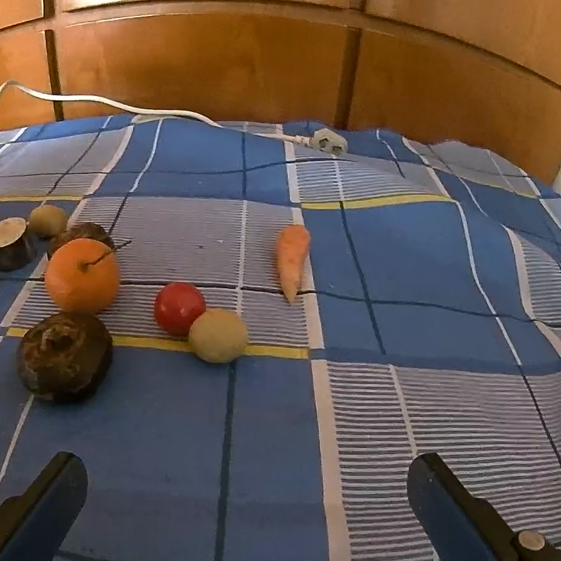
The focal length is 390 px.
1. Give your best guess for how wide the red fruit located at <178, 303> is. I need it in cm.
2.3cm
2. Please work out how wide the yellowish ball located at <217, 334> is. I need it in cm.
2.7cm
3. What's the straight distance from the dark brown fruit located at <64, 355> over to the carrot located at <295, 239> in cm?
15.2cm
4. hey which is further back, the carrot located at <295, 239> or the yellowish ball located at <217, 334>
the carrot
